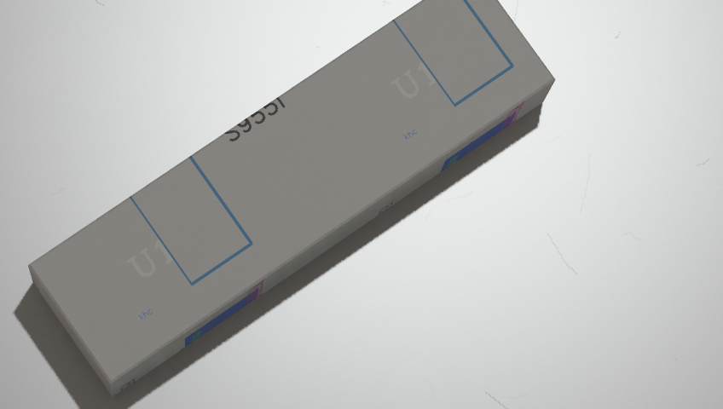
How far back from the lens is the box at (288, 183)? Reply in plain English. It's about 39.6 inches away.
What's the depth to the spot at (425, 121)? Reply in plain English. That's 39.9 inches.
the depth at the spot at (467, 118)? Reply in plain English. The depth is 39.9 inches.
